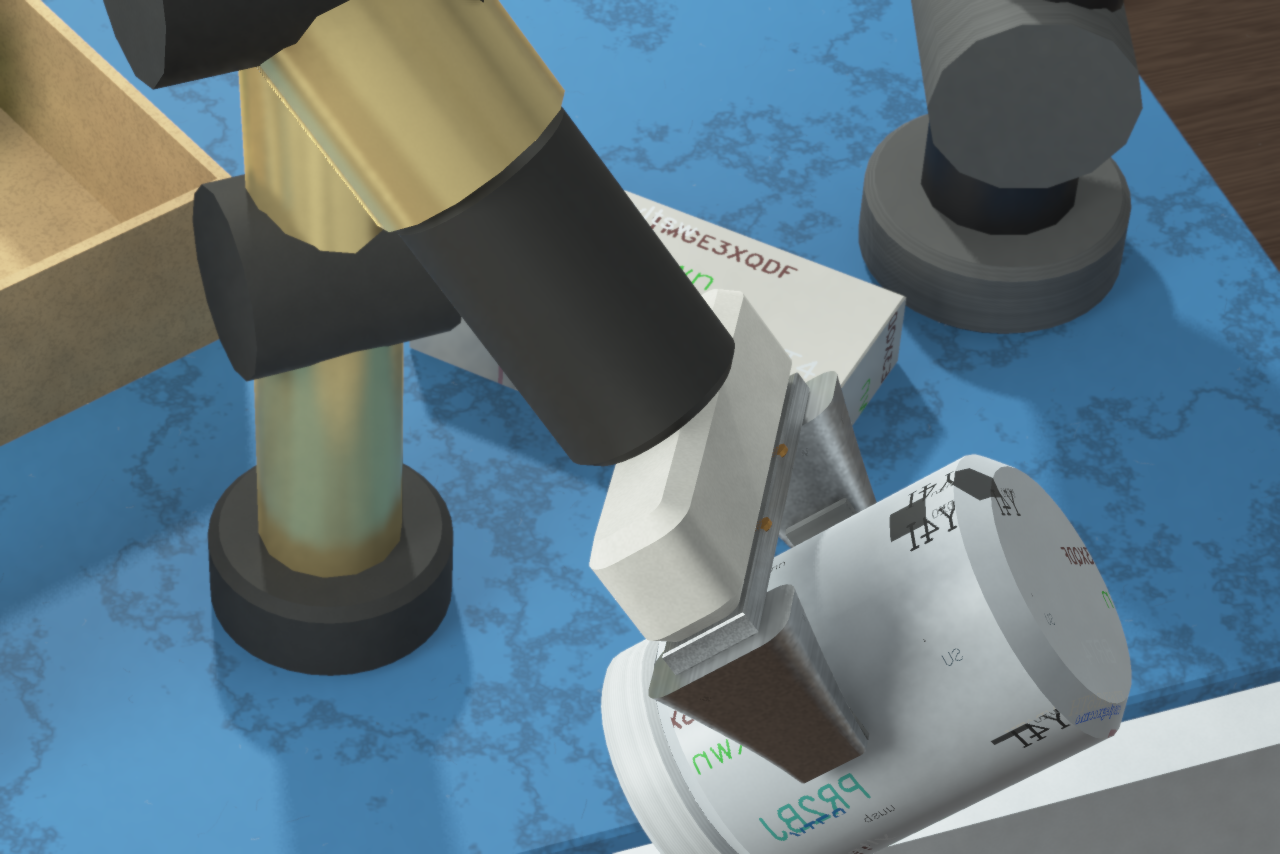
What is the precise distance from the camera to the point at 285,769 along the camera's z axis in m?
1.296

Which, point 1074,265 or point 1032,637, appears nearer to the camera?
point 1032,637

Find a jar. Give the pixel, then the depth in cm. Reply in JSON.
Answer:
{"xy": [921, 659], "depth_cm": 83.6}

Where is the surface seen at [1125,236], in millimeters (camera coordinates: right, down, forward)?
(189, -74, 1476)

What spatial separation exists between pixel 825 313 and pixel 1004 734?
0.592 metres

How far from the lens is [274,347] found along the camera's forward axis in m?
1.214

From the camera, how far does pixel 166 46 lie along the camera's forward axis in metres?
0.779

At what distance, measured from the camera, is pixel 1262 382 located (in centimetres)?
145.7

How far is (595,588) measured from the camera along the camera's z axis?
136.3 centimetres

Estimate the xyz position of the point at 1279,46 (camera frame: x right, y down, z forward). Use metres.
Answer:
(0.489, -0.291, 2.900)

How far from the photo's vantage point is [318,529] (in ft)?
4.253

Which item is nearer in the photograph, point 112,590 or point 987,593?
point 987,593

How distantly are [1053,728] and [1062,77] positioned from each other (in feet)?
1.917

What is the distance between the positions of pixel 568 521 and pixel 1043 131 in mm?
228

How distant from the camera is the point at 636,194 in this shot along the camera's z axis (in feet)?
4.979

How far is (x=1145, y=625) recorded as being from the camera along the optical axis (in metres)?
1.363

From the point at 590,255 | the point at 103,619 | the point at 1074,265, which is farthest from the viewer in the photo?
the point at 1074,265

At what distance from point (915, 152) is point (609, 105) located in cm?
14.0
